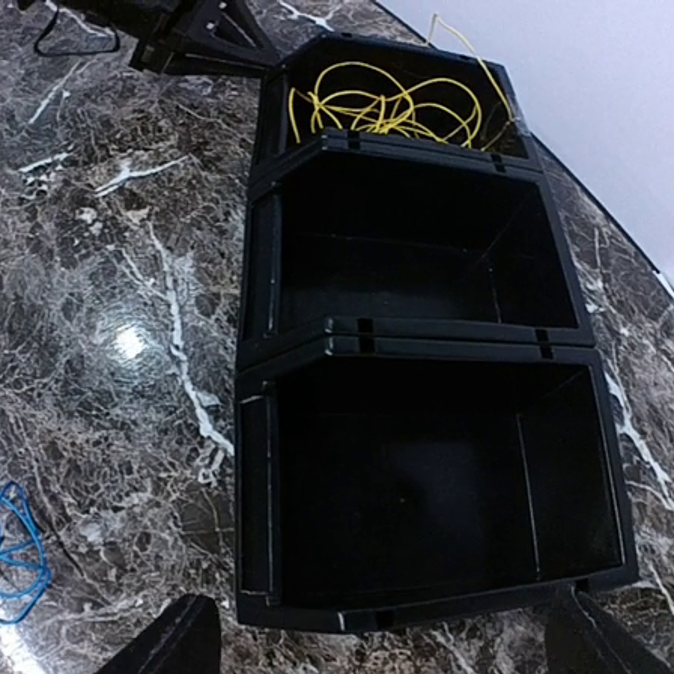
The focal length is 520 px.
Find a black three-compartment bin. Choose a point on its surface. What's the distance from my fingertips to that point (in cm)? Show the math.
Where the fingertips would meet: at (383, 623), depth ≈ 9.4 cm
Black three-compartment bin: at (431, 477), depth ≈ 28.2 cm
Ahead = object depth - fingertip depth = 28.2 - 9.4 = 18.8 cm
Right of the fingertips ≈ 2.7 cm
Down from the fingertips ≈ 1.2 cm
Total distance = √(ahead² + right² + down²) = √(18.8² + 2.7² + 1.2²) = 19.0 cm
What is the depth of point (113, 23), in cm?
27.2
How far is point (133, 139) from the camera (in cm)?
32.7
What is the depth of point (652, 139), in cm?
38.0
